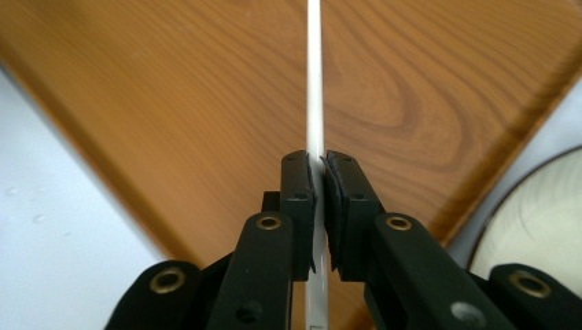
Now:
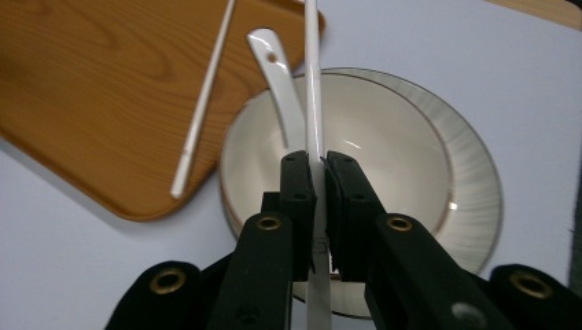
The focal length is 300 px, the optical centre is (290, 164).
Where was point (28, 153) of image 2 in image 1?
[110, 185]
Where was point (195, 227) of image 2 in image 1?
out of view
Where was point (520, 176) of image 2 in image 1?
out of view
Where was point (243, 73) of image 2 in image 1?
[452, 89]
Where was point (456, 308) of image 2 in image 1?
on the gripper
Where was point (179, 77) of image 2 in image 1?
[342, 76]
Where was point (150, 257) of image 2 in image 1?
out of view
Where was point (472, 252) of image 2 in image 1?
out of view
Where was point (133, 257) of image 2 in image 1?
out of view
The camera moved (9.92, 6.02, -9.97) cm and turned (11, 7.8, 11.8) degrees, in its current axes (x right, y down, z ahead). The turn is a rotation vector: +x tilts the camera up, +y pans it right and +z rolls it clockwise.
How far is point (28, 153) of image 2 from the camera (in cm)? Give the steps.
Same point in image 1: (110, 185)
Lens distortion: small
With the camera's turn undone = (110, 185) rotated by (-11, -7.8, -11.8) degrees = (55, 297)
Parallax in y = 297 - 153 = 144 px
Pixels from centre = 297 - 164 = 133 px
Depth = (focal length × move down - pixels from centre × move ahead) / parallax = (300 × 6.02 - 133 × (-9.97)) / 144 = (1806 - (-1326.01)) / 144 = 3132.01 / 144 = 21.8 cm
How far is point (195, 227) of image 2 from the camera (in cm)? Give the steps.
Same point in image 1: out of view, so can't triangulate
Depth ≈ 20.4 cm
